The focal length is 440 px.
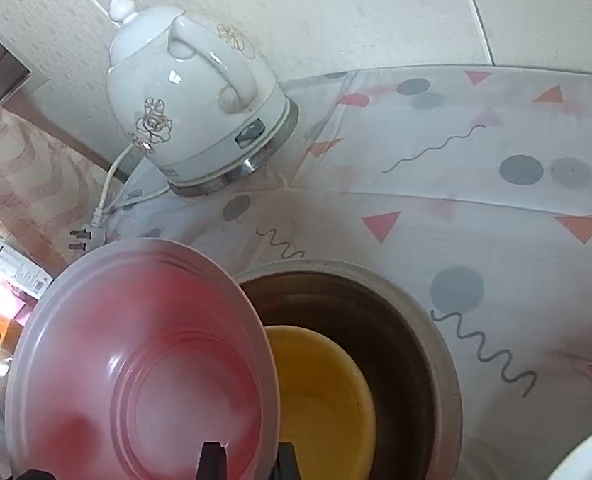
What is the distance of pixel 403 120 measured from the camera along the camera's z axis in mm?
347

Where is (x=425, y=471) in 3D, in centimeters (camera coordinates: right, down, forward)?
(4.8, 7.8, 13.2)

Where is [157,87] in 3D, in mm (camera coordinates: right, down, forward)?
(-109, -131, 335)

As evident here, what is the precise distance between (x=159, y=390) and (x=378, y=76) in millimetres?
360

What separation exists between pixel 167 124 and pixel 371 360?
26.5 centimetres

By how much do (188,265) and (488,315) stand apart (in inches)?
6.11

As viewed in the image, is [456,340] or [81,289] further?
[456,340]

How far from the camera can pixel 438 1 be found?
333 millimetres

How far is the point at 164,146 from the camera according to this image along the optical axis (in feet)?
1.222

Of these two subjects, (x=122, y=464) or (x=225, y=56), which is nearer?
(x=122, y=464)

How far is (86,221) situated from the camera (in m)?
0.593

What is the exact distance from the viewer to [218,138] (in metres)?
0.371

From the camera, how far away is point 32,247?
2.032 feet

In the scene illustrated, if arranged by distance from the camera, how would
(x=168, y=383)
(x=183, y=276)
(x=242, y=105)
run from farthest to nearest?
(x=242, y=105), (x=168, y=383), (x=183, y=276)

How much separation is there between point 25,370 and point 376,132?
30.3cm

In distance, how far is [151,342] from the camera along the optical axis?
0.166 meters

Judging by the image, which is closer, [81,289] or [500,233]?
[81,289]

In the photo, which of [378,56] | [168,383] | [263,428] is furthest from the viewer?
[378,56]

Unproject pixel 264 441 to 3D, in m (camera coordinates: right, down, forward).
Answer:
(-0.008, 0.051, 0.102)

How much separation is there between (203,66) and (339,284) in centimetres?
23.4

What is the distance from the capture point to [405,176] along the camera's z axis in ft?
0.992

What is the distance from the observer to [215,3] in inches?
16.44

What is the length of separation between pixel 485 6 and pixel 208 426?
380 mm
